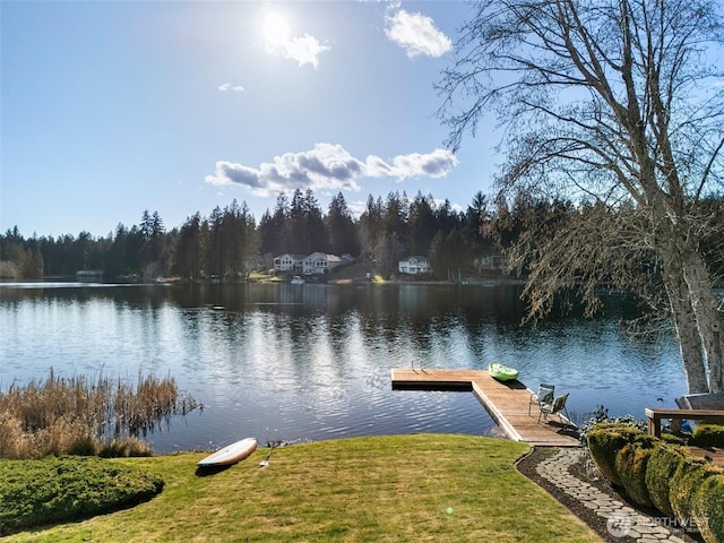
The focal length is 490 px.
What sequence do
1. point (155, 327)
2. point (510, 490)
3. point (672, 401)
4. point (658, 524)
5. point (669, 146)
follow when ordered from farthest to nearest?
1. point (155, 327)
2. point (672, 401)
3. point (669, 146)
4. point (510, 490)
5. point (658, 524)

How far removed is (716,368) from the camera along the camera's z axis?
9219mm

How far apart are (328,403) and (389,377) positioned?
15.2 ft

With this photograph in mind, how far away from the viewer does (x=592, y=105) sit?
9758 mm

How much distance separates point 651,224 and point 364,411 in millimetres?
10447

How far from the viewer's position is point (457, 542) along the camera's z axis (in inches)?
205

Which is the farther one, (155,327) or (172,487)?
(155,327)

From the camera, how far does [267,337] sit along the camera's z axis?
32.1m

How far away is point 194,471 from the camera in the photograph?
8.88 meters

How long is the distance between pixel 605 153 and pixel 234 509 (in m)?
9.00

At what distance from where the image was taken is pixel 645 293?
10.9 m

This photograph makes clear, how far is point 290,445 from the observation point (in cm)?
1216

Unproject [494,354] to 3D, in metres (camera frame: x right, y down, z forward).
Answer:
(7.11, 4.45, 26.39)

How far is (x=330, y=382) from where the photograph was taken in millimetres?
20469

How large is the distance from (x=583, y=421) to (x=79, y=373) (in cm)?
2039

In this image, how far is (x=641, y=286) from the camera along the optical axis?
11.1m

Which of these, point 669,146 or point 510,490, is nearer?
point 510,490

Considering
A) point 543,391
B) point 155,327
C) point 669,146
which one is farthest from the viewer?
point 155,327

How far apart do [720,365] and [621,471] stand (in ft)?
14.6

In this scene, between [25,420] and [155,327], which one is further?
[155,327]

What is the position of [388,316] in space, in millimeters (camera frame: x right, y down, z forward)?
(2343, 3938, 43500)

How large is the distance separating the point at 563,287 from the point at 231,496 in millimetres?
7769

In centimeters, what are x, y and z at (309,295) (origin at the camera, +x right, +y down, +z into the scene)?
(-736, 340, 6906)
